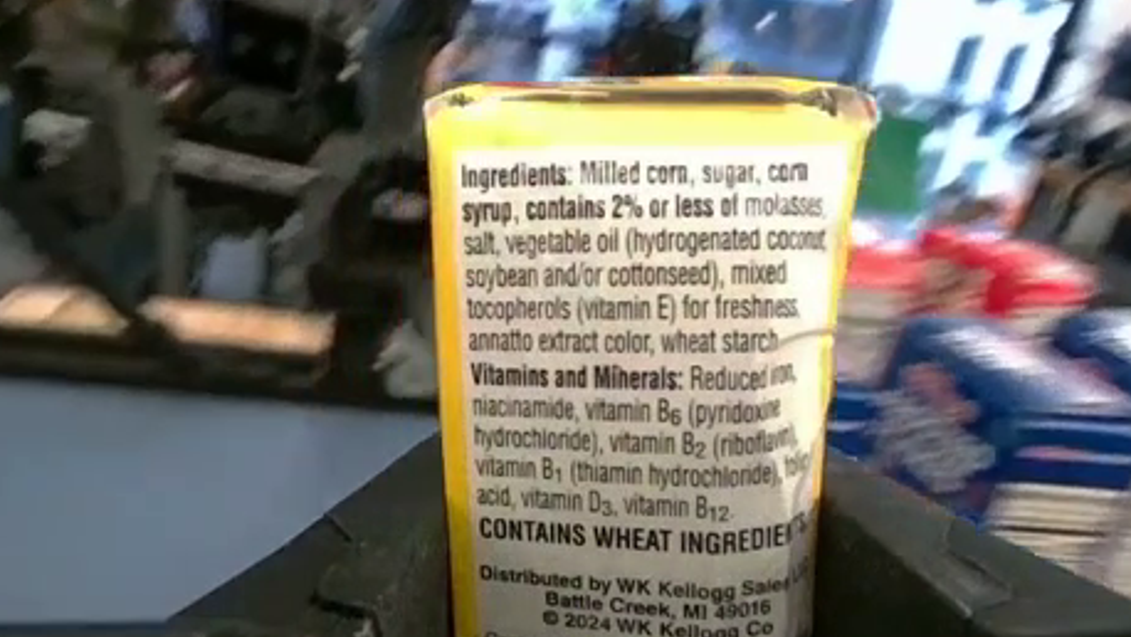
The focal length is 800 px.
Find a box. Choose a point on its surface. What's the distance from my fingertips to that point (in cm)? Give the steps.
Where the fingertips would meet: pixel (634, 456), depth ≈ 10.9 cm
Box: pixel (621, 623), depth ≈ 7.5 cm
Forward = object depth − fingertip depth = 7.5 − 10.9 = -3.4 cm
Right of the fingertips ≈ -0.4 cm
Down from the fingertips ≈ 1.0 cm
Total distance = √(forward² + right² + down²) = √((-3.4)² + (-0.4)² + 1.0²) = 3.6 cm
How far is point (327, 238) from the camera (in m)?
0.348
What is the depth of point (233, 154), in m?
0.363
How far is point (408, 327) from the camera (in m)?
0.720
